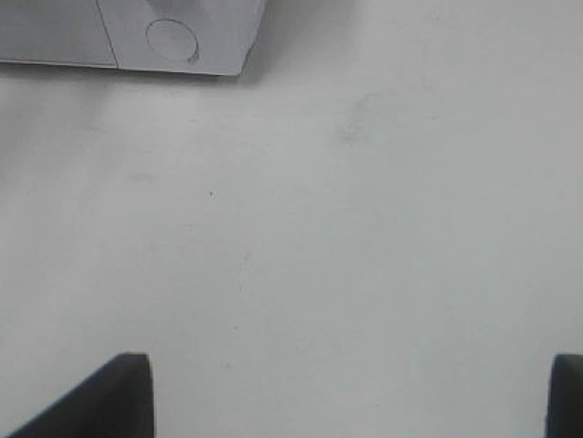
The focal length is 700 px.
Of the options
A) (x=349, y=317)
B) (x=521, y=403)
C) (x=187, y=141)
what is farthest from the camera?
(x=187, y=141)

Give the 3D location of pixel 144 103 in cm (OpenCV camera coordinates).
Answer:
(-10.8, -8.6, 53.8)

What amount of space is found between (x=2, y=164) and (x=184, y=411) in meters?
0.235

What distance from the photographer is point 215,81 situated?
552mm

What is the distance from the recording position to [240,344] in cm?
40.0

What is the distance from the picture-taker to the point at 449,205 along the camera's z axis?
455 millimetres

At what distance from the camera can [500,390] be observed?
36.9 cm

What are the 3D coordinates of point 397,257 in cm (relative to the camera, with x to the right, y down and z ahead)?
(6.5, 2.4, 43.0)

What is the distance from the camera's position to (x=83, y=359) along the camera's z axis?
40.2 cm

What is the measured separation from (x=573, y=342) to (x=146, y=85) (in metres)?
0.360

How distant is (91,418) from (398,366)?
306 mm

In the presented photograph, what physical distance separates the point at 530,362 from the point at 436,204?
0.123 meters

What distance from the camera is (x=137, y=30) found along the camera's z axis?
0.508 m

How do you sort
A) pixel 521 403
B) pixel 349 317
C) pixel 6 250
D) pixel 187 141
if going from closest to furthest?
1. pixel 521 403
2. pixel 349 317
3. pixel 6 250
4. pixel 187 141

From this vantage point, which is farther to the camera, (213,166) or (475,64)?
(475,64)

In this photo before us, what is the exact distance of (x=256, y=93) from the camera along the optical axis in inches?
21.22

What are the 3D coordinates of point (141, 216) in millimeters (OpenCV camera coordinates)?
(-96, -1, 467)

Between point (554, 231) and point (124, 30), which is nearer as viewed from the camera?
point (554, 231)

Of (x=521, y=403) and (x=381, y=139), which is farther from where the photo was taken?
(x=381, y=139)

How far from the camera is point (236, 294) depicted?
0.422 meters

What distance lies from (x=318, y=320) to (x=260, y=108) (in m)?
0.190

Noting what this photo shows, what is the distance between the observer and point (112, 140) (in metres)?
0.515

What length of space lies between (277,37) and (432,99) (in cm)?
14.4
